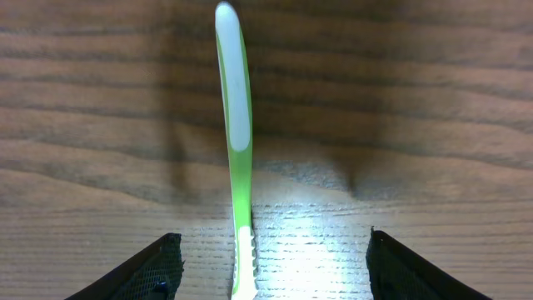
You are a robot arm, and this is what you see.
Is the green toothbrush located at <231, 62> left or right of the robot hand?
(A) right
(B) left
B
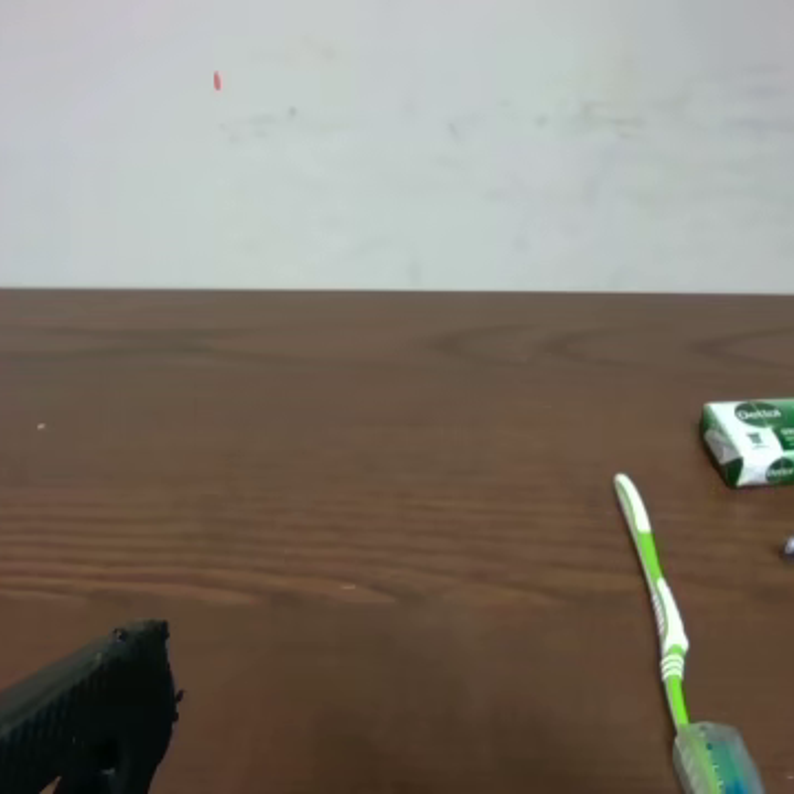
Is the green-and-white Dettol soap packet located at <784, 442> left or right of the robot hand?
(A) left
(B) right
B
